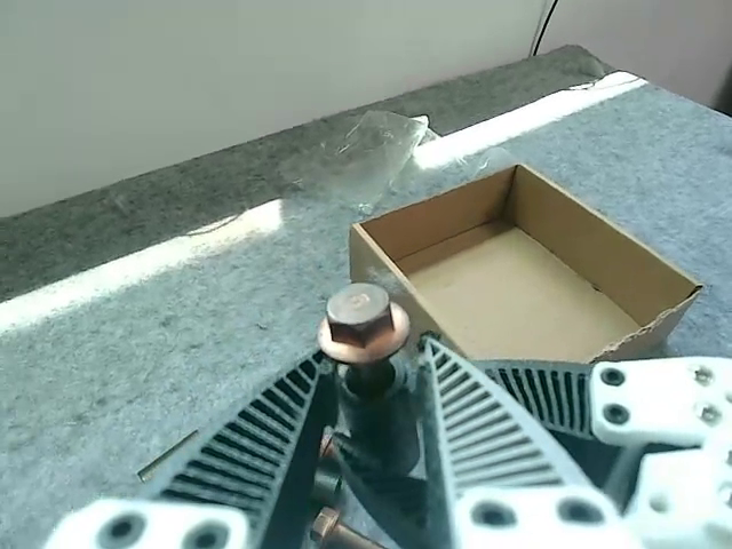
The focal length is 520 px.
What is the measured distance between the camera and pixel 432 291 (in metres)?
0.361

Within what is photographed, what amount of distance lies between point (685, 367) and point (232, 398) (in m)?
0.240

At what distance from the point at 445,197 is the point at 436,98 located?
0.836 ft

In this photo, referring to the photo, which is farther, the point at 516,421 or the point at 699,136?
the point at 699,136

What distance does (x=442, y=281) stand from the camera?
367 millimetres

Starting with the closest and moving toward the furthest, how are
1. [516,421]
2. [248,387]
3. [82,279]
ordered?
[516,421], [248,387], [82,279]

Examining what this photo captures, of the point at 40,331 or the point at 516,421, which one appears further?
the point at 40,331

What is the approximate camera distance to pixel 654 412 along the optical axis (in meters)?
0.112

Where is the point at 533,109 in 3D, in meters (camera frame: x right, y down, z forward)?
(0.182, -0.178, 0.563)

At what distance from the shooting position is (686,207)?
43.8 centimetres

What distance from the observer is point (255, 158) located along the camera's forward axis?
481mm

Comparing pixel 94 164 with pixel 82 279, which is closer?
pixel 82 279

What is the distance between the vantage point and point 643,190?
0.455m

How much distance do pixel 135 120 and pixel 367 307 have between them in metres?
0.401

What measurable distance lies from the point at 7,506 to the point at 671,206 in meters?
0.504

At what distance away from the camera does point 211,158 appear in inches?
18.99

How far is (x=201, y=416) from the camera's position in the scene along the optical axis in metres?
0.290

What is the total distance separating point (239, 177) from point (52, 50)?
163 mm

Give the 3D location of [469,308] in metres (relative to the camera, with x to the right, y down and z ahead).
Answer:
(0.070, 0.024, 0.349)

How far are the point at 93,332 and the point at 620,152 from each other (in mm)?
479

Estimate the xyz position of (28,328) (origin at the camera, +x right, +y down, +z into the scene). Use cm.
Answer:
(-21.9, 3.6, 33.5)

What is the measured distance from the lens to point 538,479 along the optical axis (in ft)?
0.259

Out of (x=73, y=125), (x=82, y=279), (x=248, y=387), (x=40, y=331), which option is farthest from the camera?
(x=73, y=125)
